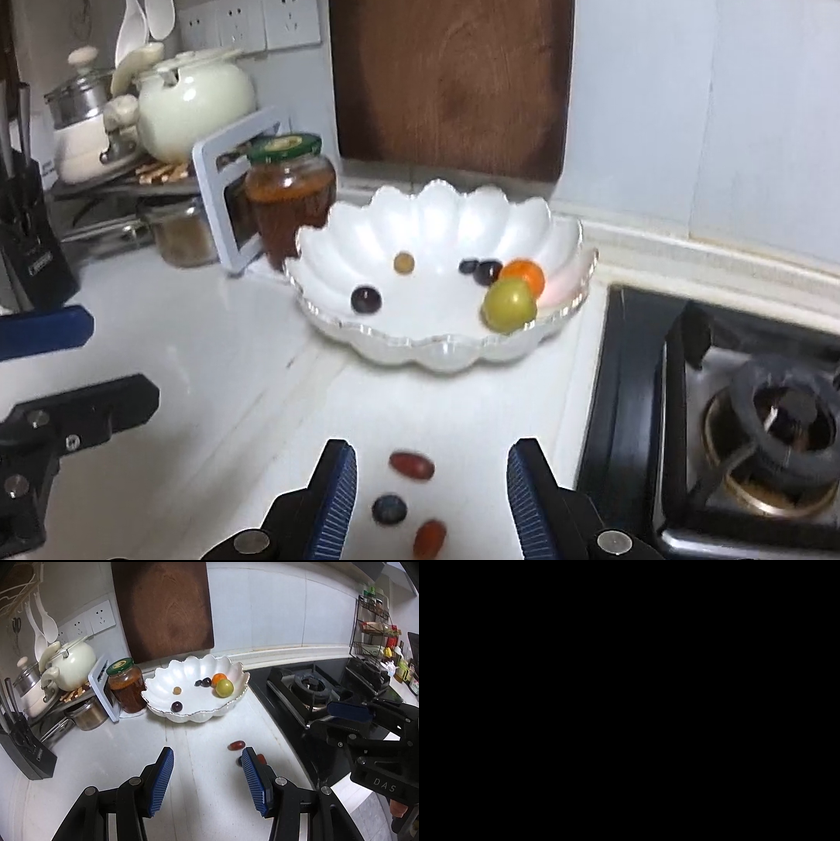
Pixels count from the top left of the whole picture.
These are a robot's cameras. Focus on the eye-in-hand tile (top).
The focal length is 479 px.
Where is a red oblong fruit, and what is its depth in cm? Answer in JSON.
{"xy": [412, 464], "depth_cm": 30.8}
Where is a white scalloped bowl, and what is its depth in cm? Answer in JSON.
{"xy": [448, 230], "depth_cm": 53.7}
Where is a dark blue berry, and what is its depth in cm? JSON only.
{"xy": [388, 509], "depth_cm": 28.1}
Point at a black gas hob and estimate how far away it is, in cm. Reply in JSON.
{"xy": [772, 425], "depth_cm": 27.3}
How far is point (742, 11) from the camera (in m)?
0.313
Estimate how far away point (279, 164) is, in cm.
45.1
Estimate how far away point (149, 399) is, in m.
0.138
